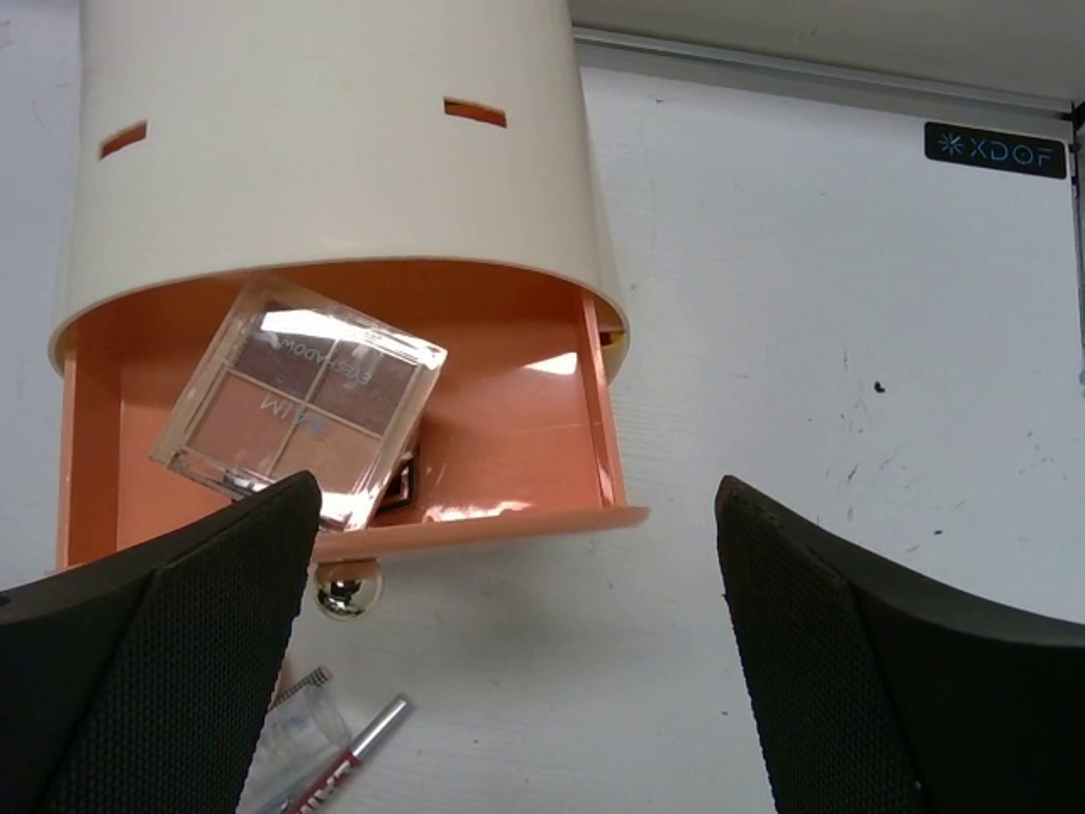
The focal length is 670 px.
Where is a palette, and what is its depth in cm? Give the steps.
Pixel: (302, 382)
Edges: (201, 362), (404, 452)
Span in the image = sqrt((404 - 201)**2 + (452 - 362)**2) = 222 px
Real span ~ 7.0 cm
Depth = focal length * real span / span in the image = 670 * 7.0 / 222 = 21.1 cm
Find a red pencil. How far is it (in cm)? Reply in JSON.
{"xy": [348, 762], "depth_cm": 37.6}
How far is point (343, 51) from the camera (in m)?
0.212
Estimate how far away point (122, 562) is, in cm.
9.3
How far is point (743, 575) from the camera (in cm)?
12.9
